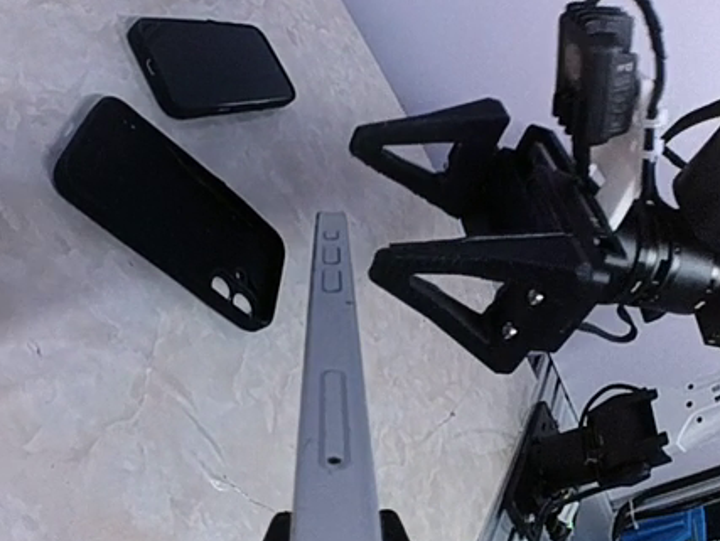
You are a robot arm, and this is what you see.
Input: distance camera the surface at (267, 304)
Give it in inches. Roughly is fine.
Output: 14 in
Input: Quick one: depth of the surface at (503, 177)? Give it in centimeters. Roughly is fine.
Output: 29 cm
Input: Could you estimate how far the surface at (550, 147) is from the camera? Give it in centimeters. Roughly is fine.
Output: 28 cm
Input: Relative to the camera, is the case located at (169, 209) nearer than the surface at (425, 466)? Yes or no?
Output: yes
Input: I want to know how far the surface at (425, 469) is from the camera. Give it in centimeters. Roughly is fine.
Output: 44 cm
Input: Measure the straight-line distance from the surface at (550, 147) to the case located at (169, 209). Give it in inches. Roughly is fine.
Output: 8 in
